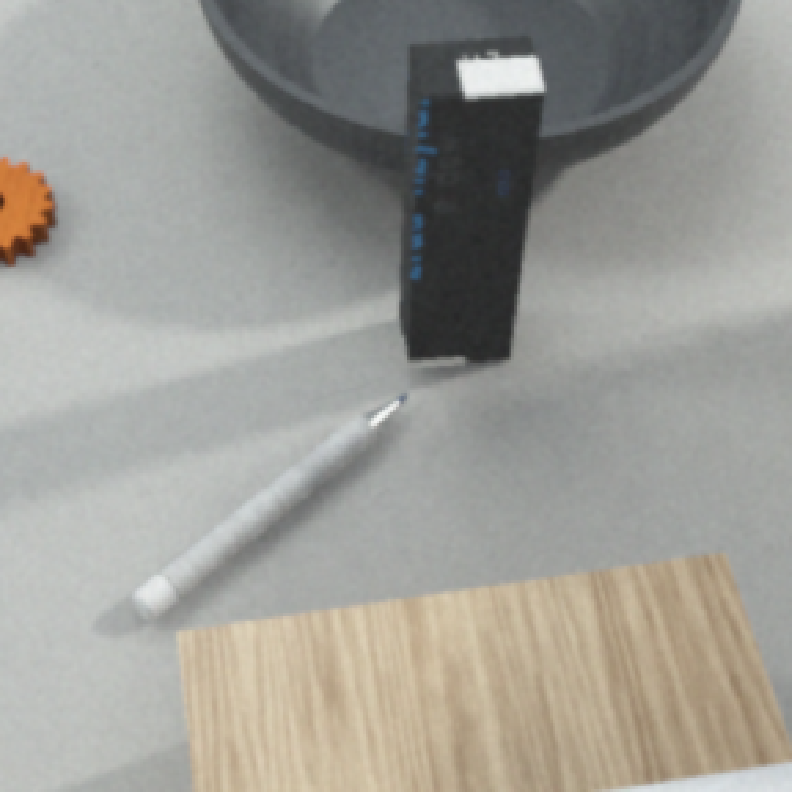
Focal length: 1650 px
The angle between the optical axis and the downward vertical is 35°.
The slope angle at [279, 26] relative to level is 41°.
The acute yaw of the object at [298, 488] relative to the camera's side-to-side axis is 45°.
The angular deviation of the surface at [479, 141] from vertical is 0°.
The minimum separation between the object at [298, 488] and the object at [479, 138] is 1.1 cm.
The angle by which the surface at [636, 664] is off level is 0°.
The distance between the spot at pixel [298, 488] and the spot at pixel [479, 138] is 10.1 cm.
